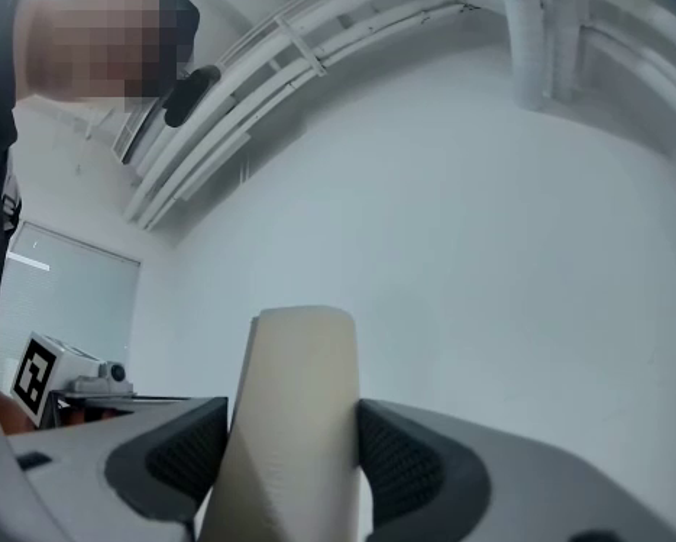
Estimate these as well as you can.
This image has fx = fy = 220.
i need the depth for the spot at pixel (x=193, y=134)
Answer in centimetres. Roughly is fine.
109 centimetres

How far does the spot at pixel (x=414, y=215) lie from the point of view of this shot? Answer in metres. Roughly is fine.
0.78 metres

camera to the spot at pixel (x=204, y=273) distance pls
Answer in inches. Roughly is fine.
50 inches

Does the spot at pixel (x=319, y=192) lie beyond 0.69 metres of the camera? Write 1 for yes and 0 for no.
1

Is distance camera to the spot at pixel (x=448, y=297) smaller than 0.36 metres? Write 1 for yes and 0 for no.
0

